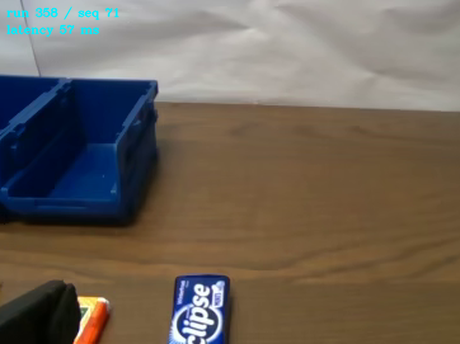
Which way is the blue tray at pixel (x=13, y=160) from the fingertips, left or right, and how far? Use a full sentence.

The lateral move that lines the hand up with the blue tray at pixel (x=13, y=160) is 22.6cm to the left.

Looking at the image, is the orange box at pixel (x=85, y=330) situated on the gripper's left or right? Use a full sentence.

The lateral correction needed for the orange box at pixel (x=85, y=330) is to the left.

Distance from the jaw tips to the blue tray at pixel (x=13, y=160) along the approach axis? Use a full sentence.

The axial distance from the jaws to the blue tray at pixel (x=13, y=160) is 22.9cm.

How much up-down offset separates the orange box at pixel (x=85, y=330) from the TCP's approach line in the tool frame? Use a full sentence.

The gripper's vertical error to the orange box at pixel (x=85, y=330), expressed in its own frame, is 0.2cm down.

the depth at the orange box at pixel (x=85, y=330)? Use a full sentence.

Looking through the camera, the orange box at pixel (x=85, y=330) is about 9.0cm away.

